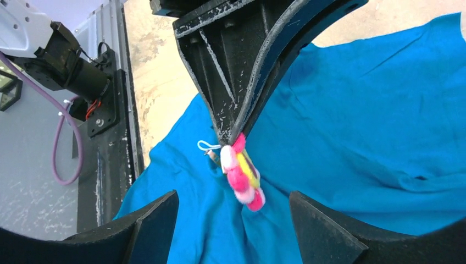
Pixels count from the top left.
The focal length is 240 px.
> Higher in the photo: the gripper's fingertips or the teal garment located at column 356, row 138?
the teal garment located at column 356, row 138
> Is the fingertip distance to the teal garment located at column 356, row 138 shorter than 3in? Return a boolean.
false
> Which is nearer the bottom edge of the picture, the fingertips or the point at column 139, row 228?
the point at column 139, row 228
